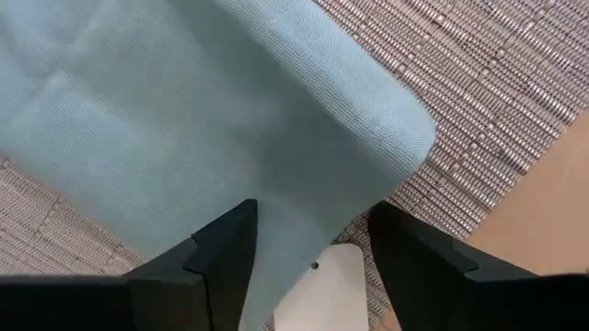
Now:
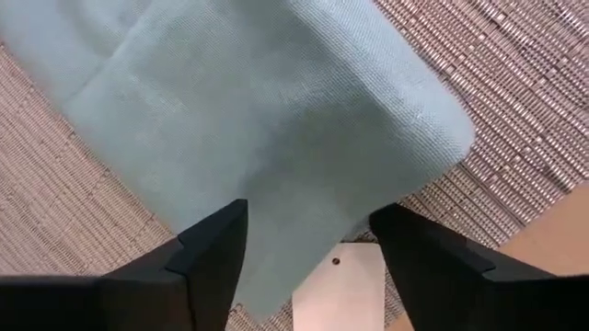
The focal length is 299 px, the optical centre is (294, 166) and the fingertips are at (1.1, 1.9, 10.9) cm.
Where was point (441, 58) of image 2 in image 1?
[392, 58]
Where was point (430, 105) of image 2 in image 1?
[391, 108]
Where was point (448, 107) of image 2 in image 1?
[409, 107]
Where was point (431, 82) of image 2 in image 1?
[388, 85]
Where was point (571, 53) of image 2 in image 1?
[506, 45]
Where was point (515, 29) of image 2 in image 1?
[455, 28]
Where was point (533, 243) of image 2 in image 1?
[500, 227]
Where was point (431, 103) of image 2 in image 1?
[392, 106]
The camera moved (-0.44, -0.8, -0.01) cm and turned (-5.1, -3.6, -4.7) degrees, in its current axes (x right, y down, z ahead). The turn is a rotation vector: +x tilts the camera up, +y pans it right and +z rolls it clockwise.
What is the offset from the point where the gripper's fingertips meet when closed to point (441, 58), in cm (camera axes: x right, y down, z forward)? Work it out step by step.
Match in image 1: (392, 58)
Lens distortion: small
Without the rotation = (392, 58) rotated by (5.1, 3.6, 4.7) degrees = (428, 34)
Parallax in y = 34 − 58 = -24 px
Pixels from centre = 34 − 166 = -132 px
Depth = (focal length × move down − pixels from centre × move ahead) / parallax = (299 × (-0.8) − (-132) × (-0.01)) / (-24) = (-239.2 − 1.32) / (-24) = -240.52 / (-24) = 10.0 cm
Right of the camera = (x − centre x) × depth / focal length = (441 − 294) × 10.0 / 299 = 4.9 cm
Down from the camera = (y − centre y) × depth / focal length = (58 − 166) × 10.0 / 299 = -3.6 cm
Offset = (right, down, depth) − fingertips = (4.9, -3.6, 10.0) − (1.1, 1.9, 10.9) = (3.8, -5.5, -0.9) cm
Would closing now pinch that exact spot? no
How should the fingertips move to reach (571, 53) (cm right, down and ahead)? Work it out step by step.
Match in image 1: (506, 45)
Lens distortion: small
Without the rotation = (506, 45) rotated by (5.1, 3.6, 4.7) degrees = (556, 26)
Parallax in y = 26 − 53 = -27 px
Pixels from centre = 26 − 166 = -140 px
Depth = (focal length × move down − pixels from centre × move ahead) / parallax = (299 × (-0.8) − (-140) × (-0.01)) / (-27) = (-239.2 − 1.4) / (-27) = -240.6 / (-27) = 8.9 cm
Right of the camera = (x − centre x) × depth / focal length = (571 − 294) × 8.9 / 299 = 8.2 cm
Down from the camera = (y − centre y) × depth / focal length = (53 − 166) × 8.9 / 299 = -3.4 cm
Offset = (right, down, depth) − fingertips = (8.2, -3.4, 8.9) − (1.1, 1.9, 10.9) = (7.1, -5.3, -2.0) cm
Would closing now pinch that exact spot? no
